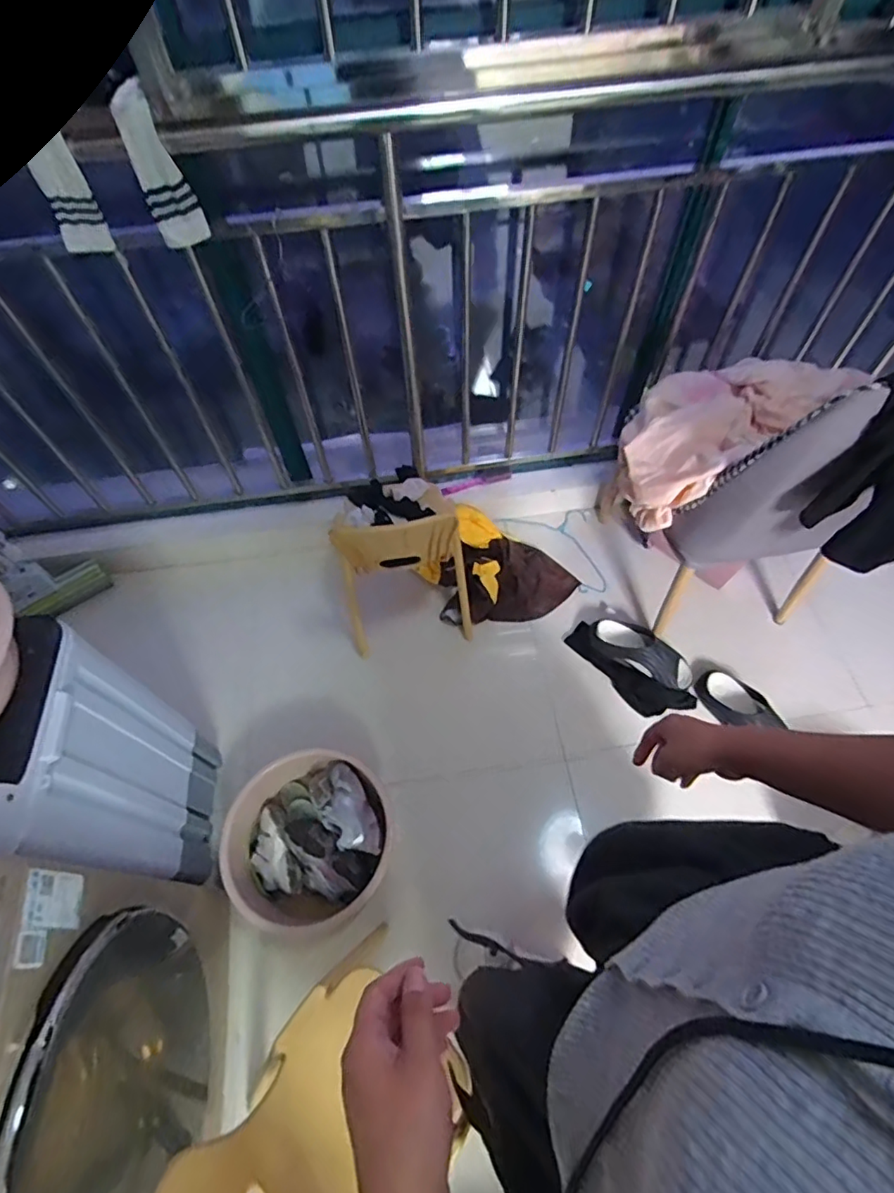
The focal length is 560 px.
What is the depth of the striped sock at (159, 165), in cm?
89.3
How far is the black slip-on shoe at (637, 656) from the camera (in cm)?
150.4
